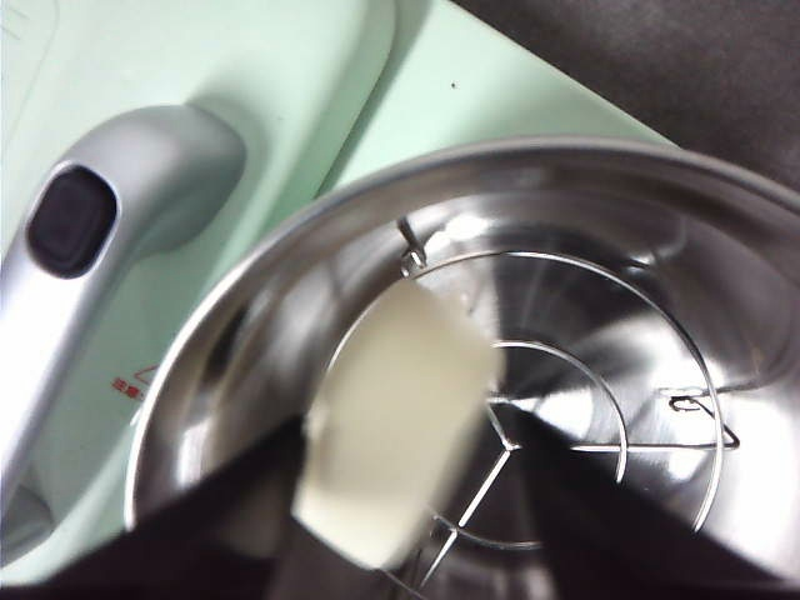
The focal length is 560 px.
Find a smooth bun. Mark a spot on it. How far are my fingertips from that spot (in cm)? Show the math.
Where the fingertips would meet: pixel (414, 433), depth ~ 12.3 cm
Smooth bun: pixel (394, 426), depth ~ 11.3 cm
Forward = object depth - fingertip depth = 11.3 - 12.3 = -1.0 cm
Right of the fingertips ~ -0.4 cm
Down from the fingertips ~ -0.4 cm
Straight-line distance = sqrt(forward**2 + right**2 + down**2) = sqrt((-1.0)**2 + (-0.4)**2 + (-0.4)**2) = 1.1 cm
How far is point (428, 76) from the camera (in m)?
0.146
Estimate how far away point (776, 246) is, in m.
0.100
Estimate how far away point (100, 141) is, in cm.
11.3
